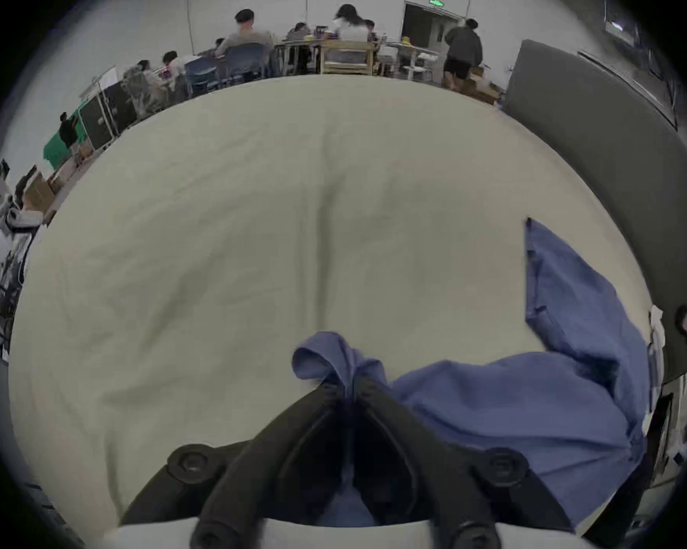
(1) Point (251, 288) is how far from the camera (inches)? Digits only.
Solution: 6.0
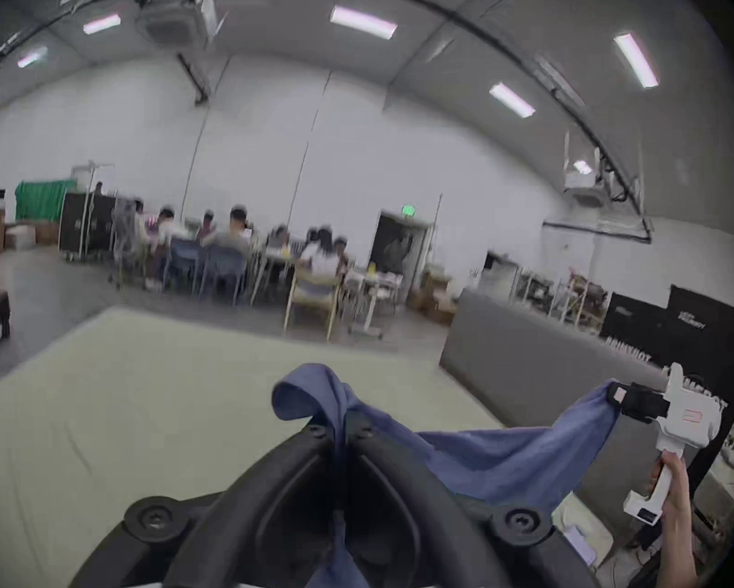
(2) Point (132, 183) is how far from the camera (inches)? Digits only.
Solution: 162.3
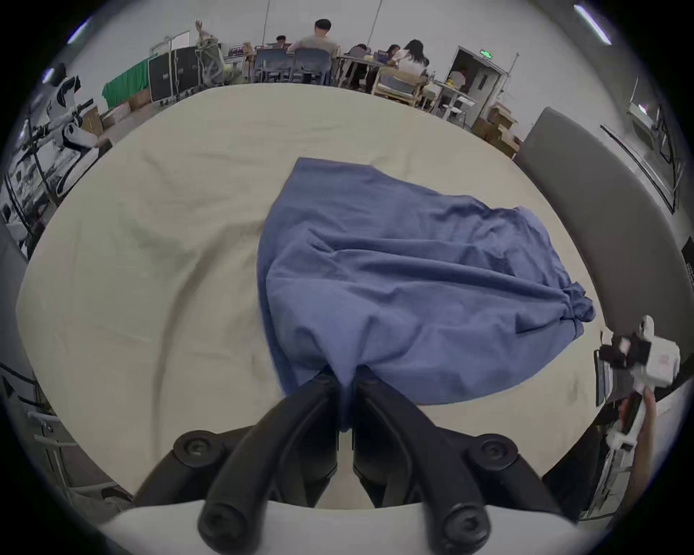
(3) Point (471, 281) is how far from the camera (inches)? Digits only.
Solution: 8.1
